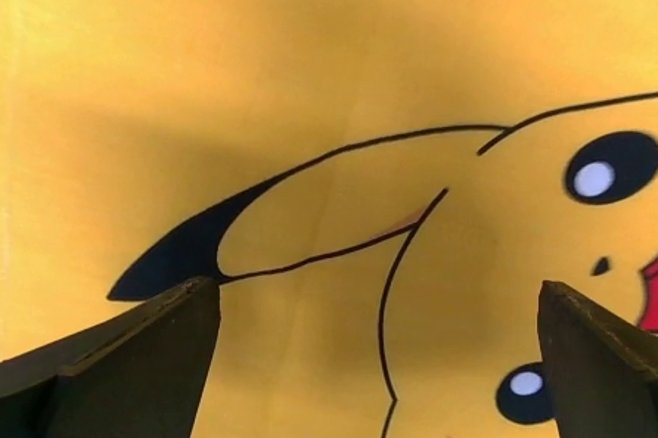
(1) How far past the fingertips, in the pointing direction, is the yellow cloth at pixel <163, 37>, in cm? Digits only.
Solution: 5.7
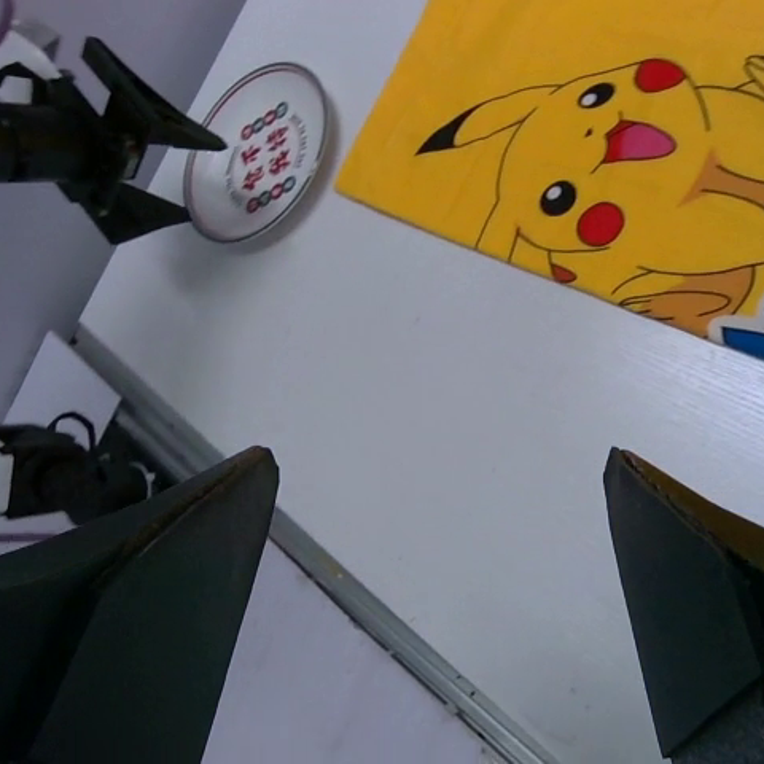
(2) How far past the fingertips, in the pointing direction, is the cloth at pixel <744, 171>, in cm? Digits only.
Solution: 30.1
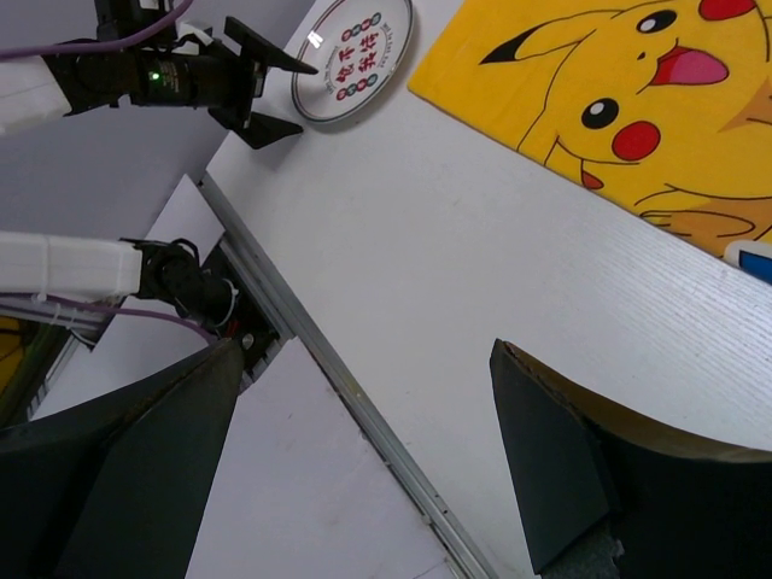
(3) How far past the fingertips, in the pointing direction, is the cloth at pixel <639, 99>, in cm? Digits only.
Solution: 29.4
